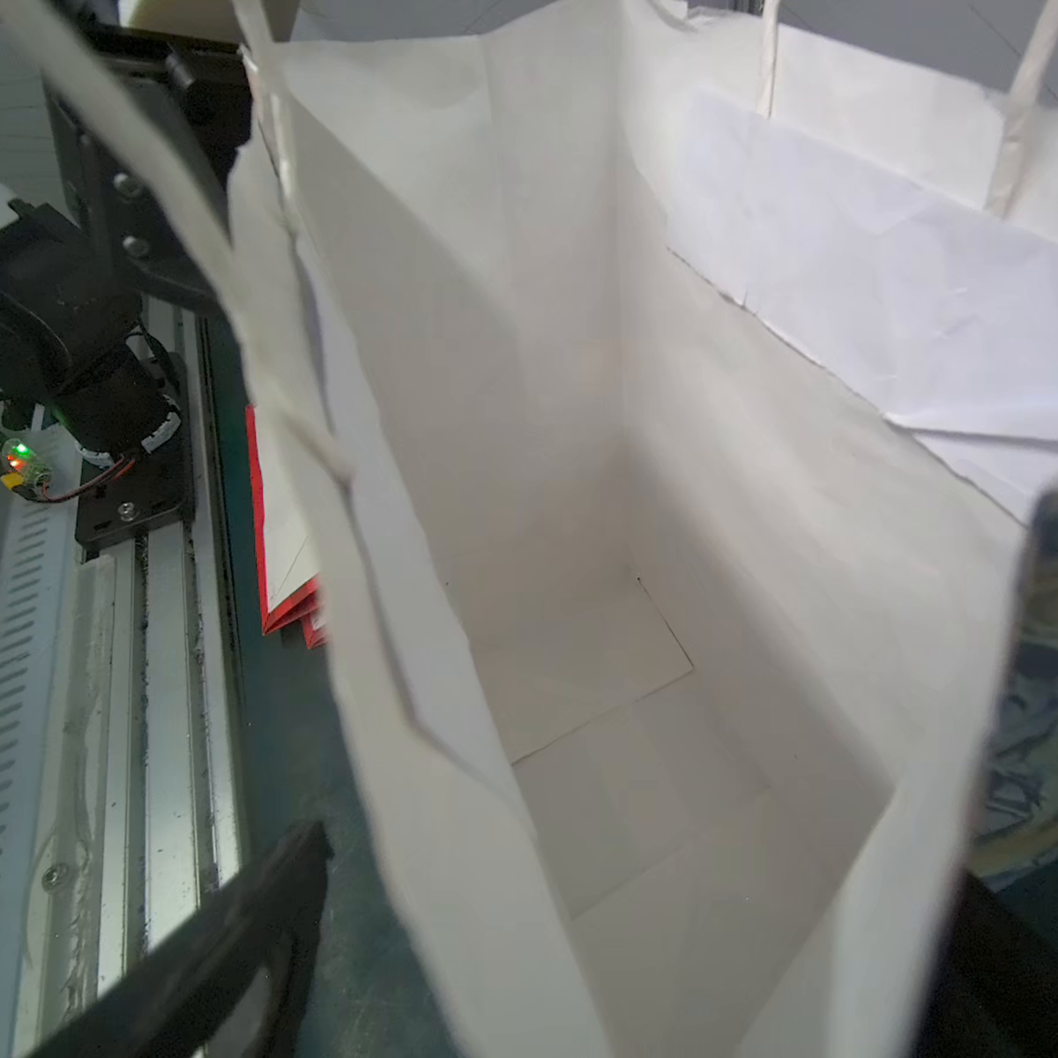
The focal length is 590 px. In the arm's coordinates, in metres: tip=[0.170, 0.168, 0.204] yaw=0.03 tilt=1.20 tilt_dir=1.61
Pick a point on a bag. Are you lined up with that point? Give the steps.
Bag: pixel (681, 648)
Going straight down, the gripper lands at: (610, 1003)
Offset right in the image ≈ 0.040 m
Offset up in the image ≈ 0.145 m
Image right, in the arm's axes = (cos(yaw), sin(yaw)) = (cos(0.03), sin(0.03)) = (1.000, 0.030)
Image up, in the arm's axes = (-sin(yaw), cos(yaw)) = (-0.030, 1.000)
Move = offset right × image right + offset up × image up = 0.040 × (1.000, 0.030) + 0.145 × (-0.030, 1.000) = (0.036, 0.146) m
Target = tip + move = (0.170, 0.168) + (0.036, 0.146) = (0.206, 0.314) m
Length of the move = √(0.036² + 0.146²) = 0.150 m
Lined up (within 0.02 m)? 0.150 ≥ 0.02, so no
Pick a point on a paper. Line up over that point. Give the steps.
Paper: pixel (1004, 346)
Going straight down, the gripper lands at: (610, 1003)
Offset right in the image ≈ 0.083 m
Offset up in the image ≈ 0.080 m
Image right, in the arm's axes = (cos(yaw), sin(yaw)) = (cos(0.03), sin(0.03)) = (1.000, 0.030)
Image up, in the arm's axes = (-sin(yaw), cos(yaw)) = (-0.030, 1.000)
Move = offset right × image right + offset up × image up = 0.083 × (1.000, 0.030) + 0.080 × (-0.030, 1.000) = (0.081, 0.082) m
Target = tip + move = (0.170, 0.168) + (0.081, 0.082) = (0.251, 0.250) m
Length of the move = √(0.081² + 0.082²) = 0.115 m
Lined up before the move (within 0.02 m)? 0.115 ≥ 0.02, so no
